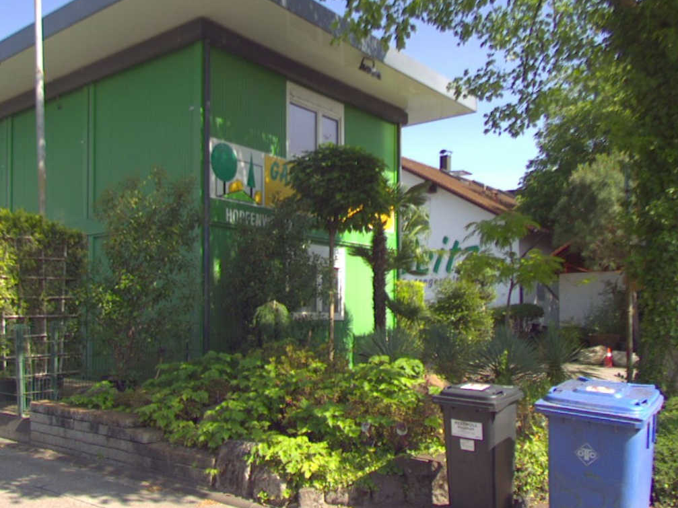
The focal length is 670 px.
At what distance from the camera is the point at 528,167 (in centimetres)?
3497

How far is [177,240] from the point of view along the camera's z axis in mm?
8125

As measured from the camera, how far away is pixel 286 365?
703 cm

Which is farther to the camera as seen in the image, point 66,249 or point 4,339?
point 66,249

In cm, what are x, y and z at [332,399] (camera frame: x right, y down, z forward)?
(-6, 127, 599)

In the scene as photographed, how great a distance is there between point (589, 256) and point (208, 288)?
15.8m

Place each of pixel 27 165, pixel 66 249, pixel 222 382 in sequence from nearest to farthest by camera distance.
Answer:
pixel 222 382 → pixel 66 249 → pixel 27 165

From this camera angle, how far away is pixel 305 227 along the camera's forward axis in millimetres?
10379

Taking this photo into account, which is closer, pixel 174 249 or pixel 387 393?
pixel 387 393

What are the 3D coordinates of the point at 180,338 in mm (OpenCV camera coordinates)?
(-2040, 1044, 8420)

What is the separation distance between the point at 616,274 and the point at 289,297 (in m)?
15.4

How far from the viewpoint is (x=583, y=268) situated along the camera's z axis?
22502mm

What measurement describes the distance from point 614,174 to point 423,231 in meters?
5.51

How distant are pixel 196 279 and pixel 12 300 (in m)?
2.92

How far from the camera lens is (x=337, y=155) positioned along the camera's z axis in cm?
1075

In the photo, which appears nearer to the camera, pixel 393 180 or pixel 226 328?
pixel 226 328

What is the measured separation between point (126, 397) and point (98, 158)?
20.2ft

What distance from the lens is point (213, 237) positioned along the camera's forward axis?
10.4 meters

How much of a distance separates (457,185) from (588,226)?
633 inches

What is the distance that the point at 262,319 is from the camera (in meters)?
9.02

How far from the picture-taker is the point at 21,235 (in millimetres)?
8115

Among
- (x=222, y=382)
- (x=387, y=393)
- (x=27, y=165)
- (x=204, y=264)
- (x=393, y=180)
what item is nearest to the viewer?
(x=387, y=393)

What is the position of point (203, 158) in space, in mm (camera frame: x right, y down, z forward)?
(-2086, -1432, 10248)
